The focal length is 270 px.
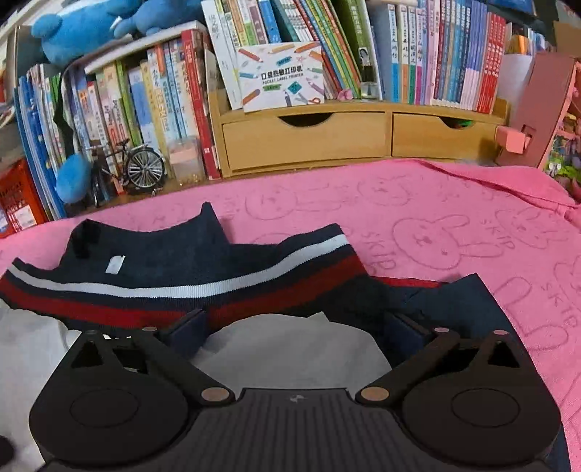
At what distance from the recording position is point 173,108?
0.340 metres

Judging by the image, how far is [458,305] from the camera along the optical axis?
131 mm

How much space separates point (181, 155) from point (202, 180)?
0.159 feet

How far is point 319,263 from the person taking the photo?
0.164 metres

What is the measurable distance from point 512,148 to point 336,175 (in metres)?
0.269

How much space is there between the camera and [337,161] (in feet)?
1.211

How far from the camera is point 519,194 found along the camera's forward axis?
0.265 meters

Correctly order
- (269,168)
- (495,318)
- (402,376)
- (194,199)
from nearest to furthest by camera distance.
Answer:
1. (402,376)
2. (495,318)
3. (194,199)
4. (269,168)

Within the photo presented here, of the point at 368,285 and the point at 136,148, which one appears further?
the point at 136,148

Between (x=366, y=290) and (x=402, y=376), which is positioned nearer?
(x=402, y=376)

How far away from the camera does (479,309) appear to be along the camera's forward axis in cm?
12.6

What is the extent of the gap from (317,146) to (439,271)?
0.242 meters

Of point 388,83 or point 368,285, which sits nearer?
point 368,285

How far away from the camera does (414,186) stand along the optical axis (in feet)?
0.982

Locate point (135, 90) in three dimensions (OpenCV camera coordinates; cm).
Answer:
(-25.0, -24.9, 31.7)

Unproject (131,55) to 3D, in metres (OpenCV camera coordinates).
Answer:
(-0.251, -0.298, 0.278)

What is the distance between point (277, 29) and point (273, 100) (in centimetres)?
13.4

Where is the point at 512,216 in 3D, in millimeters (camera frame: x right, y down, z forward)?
(247, -39, 239)

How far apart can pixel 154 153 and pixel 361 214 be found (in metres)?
0.325

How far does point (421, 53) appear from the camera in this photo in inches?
11.73

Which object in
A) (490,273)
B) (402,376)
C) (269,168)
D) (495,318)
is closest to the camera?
(402,376)

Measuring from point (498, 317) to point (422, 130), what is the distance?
0.319m

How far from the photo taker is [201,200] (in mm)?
316
